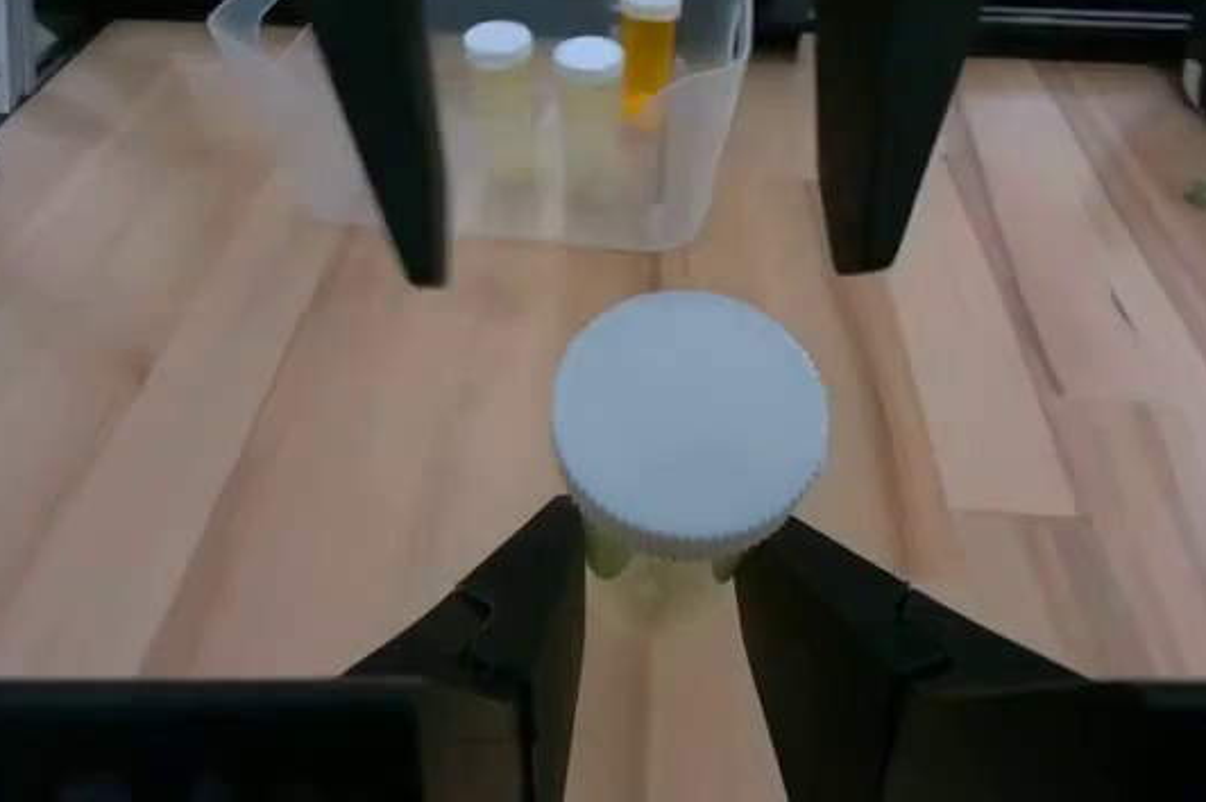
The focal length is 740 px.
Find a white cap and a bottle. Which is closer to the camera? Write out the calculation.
White cap: at (690, 408), depth ≈ 6.9 cm
Bottle: at (499, 39), depth ≈ 28.8 cm
Depths: 6.9 < 28.8
Closer: white cap
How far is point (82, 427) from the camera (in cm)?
24.8
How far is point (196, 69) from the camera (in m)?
0.402
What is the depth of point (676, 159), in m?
0.274
